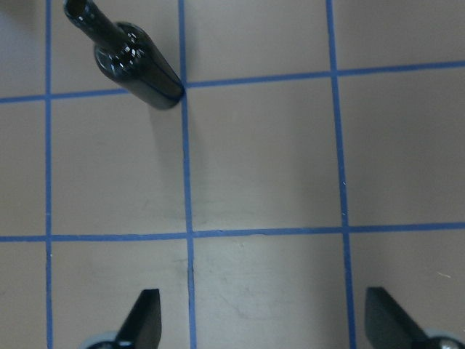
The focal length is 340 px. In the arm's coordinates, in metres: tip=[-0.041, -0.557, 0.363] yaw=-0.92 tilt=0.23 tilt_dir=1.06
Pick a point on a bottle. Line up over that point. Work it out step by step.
Bottle: at (128, 57)
Going straight down, the gripper lands at: (267, 236)
Offset right in the picture ≈ -0.145 m
Offset up in the picture ≈ 0.211 m
Picture right, in the arm's axes = (cos(yaw), sin(yaw)) = (cos(-0.92), sin(-0.92)) = (0.606, -0.796)
Picture up, in the arm's axes = (-sin(yaw), cos(yaw)) = (0.796, 0.606)
Move = offset right × picture right + offset up × picture up = -0.145 × (0.606, -0.796) + 0.211 × (0.796, 0.606) = (0.080, 0.243) m
Goal = tip + move = (-0.041, -0.557) + (0.080, 0.243) = (0.039, -0.314) m
Length of the move = √(0.080² + 0.243²) = 0.256 m
Lined up before the move (within 0.02 m)? 0.256 ≥ 0.02, so no
